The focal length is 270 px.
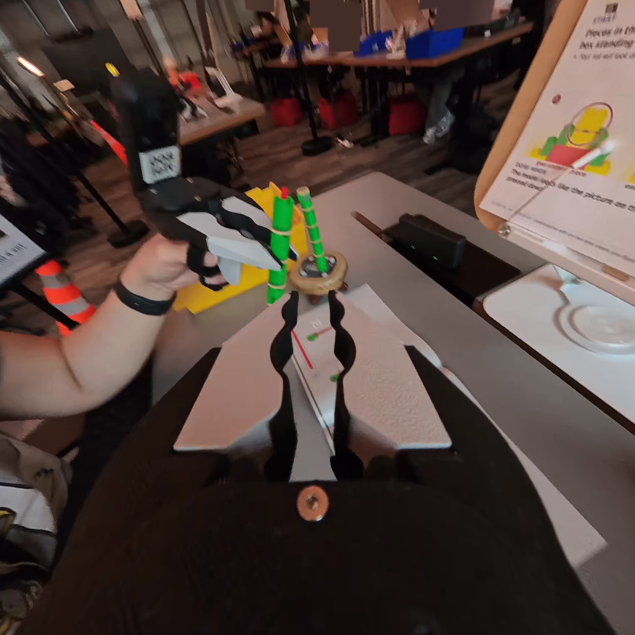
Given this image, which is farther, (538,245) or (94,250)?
(94,250)

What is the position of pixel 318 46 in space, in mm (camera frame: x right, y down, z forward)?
(13, -2966, 2916)

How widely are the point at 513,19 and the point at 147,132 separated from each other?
8.755 feet

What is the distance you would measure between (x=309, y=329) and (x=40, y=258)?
77.2 centimetres

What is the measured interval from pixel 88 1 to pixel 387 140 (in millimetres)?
5754

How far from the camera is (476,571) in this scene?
0.04 meters

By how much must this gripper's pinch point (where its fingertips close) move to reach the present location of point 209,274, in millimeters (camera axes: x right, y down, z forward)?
(-103, -29, 107)

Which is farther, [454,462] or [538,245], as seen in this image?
[538,245]

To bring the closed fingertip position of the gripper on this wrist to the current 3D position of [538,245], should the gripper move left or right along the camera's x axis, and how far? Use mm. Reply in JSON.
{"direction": "right", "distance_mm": 217}

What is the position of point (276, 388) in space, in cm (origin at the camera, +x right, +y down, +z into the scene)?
(-1.2, 2.1, 7.9)

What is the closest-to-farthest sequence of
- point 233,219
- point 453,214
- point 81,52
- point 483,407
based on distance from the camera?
point 233,219
point 483,407
point 453,214
point 81,52

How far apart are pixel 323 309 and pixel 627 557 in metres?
0.40

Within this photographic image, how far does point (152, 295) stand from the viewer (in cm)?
32.3

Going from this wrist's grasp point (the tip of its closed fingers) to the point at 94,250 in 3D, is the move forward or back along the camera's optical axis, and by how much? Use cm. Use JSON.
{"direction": "forward", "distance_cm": 248.8}

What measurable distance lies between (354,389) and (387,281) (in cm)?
42.2

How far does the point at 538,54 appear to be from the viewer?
25.2 cm

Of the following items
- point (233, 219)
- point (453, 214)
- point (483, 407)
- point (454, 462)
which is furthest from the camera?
point (453, 214)

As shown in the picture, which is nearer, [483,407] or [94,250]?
[483,407]

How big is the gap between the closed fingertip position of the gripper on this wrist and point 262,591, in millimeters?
126

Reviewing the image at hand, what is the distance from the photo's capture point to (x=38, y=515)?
11.09 inches

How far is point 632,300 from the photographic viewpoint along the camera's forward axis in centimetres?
20.9

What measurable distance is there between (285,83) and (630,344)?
208.36 inches

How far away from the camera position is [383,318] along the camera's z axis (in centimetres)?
42.2

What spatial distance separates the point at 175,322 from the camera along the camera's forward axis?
53.0 cm

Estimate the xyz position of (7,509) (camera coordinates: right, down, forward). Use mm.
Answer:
(-305, 189, 262)

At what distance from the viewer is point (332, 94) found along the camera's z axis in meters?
2.91

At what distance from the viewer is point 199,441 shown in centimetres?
6.5
